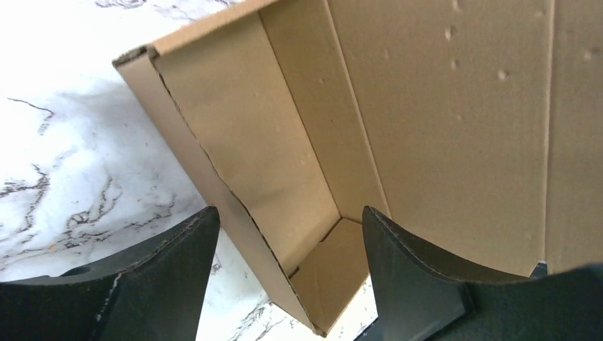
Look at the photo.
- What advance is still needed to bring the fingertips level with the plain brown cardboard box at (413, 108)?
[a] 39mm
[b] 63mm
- [a] 39mm
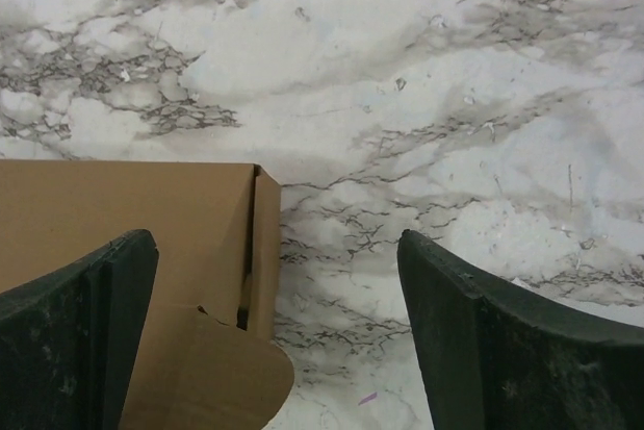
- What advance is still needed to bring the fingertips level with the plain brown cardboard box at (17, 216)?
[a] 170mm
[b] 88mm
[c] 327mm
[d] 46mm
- [d] 46mm
